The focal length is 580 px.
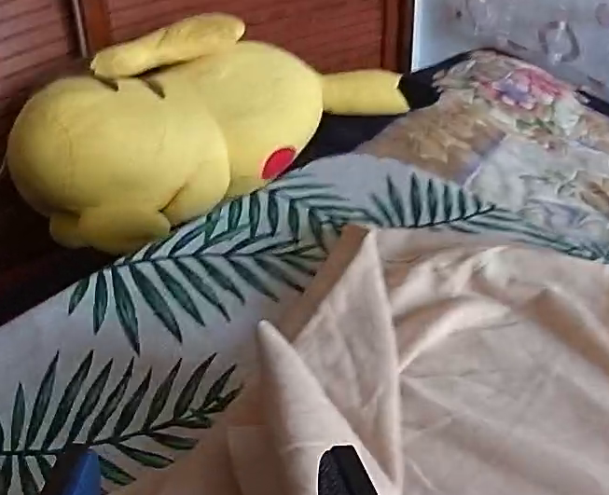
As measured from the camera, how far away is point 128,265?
0.889 ft

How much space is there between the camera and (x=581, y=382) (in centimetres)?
20.7

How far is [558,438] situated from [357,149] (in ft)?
2.25

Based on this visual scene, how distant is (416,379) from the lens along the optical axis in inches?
8.22

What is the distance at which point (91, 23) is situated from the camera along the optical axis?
686 millimetres

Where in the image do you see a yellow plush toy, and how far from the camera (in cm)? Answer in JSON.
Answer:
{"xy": [175, 145], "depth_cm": 58.0}

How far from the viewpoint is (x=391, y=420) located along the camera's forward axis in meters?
0.18

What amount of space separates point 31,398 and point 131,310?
6.1 centimetres

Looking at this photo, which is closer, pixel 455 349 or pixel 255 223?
pixel 455 349

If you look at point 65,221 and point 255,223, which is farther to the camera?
point 65,221

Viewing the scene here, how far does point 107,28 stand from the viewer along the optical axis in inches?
27.88

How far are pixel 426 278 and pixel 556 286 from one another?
64mm

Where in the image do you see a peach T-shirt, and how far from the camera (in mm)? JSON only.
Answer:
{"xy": [585, 424], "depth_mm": 192}

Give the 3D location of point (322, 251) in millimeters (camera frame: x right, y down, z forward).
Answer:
(9, 2, 281)

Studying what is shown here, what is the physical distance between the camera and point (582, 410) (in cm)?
19.8

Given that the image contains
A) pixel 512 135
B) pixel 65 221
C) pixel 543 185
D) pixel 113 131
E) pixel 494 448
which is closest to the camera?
pixel 494 448

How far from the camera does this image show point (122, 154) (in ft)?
1.78

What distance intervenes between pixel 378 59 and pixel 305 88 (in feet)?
1.85

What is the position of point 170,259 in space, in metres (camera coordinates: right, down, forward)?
(-0.065, 0.006, 0.274)
